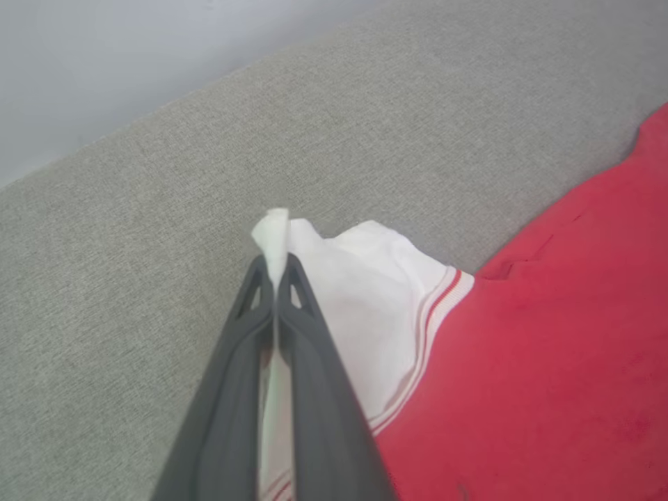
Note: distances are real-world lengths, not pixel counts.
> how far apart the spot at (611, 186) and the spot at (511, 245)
10.0 cm
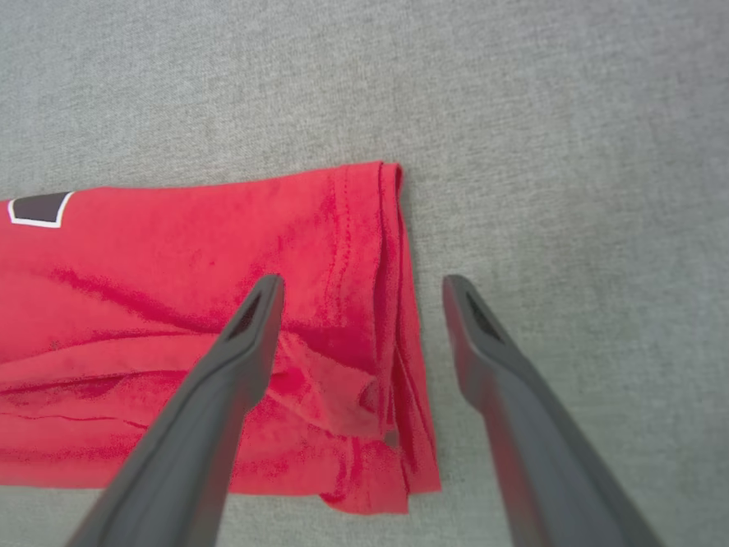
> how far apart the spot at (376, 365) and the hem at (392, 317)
1.8 cm
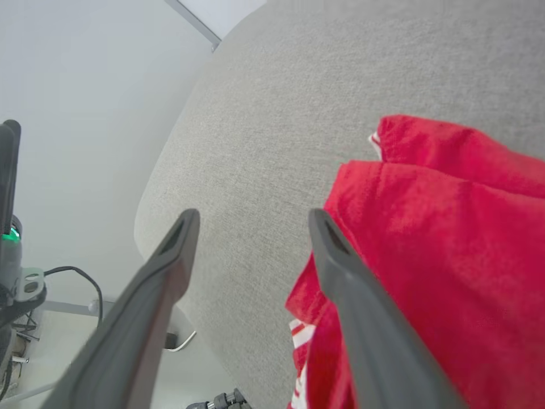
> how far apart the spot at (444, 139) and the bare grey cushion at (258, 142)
19.1 cm
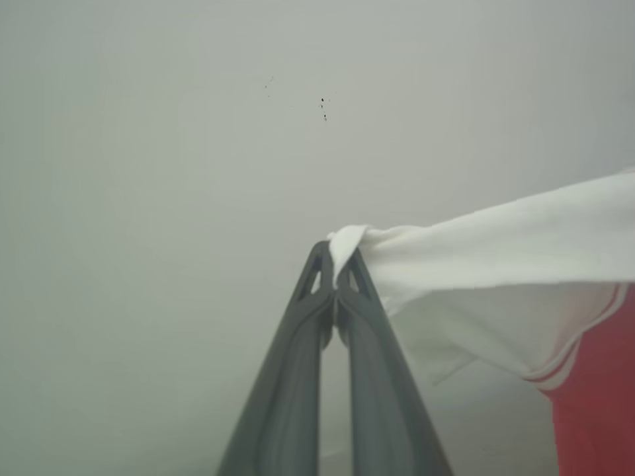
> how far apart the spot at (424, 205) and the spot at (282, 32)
36.1 cm
